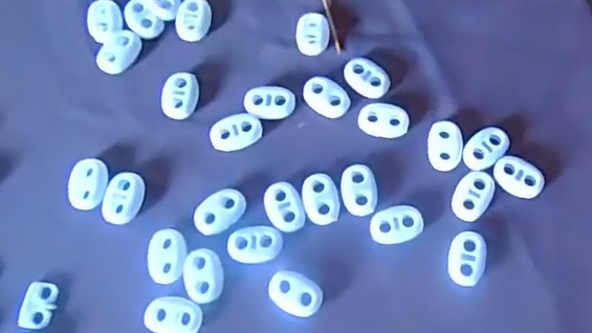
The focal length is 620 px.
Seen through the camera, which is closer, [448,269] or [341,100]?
[448,269]

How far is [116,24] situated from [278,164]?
0.347 feet

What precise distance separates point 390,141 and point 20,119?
16.9 centimetres

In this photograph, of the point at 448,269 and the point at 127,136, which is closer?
the point at 448,269

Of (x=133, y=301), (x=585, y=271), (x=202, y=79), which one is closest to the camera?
(x=585, y=271)

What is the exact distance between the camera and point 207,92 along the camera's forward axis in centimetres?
29.6

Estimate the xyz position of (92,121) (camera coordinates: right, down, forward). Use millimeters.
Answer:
(-90, -21, 298)

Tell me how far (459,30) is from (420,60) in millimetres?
26

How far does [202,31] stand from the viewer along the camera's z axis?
305 millimetres

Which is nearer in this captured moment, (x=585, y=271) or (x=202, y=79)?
(x=585, y=271)

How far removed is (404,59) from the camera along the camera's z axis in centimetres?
28.9

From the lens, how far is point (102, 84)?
304mm

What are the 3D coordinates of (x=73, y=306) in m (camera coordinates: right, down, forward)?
(-0.090, 0.057, 0.275)

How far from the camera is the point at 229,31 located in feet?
1.003

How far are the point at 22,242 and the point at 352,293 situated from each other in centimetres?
14.3

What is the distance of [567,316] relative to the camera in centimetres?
24.2

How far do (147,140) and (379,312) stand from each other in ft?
0.424

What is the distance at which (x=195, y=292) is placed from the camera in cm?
26.5

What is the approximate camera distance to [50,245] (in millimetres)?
285

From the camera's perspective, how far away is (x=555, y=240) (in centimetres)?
25.1

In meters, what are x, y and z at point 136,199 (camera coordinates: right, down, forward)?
(-0.067, 0.014, 0.283)

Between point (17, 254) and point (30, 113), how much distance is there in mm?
65

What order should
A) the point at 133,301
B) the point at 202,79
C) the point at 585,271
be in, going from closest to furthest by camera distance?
the point at 585,271 < the point at 133,301 < the point at 202,79
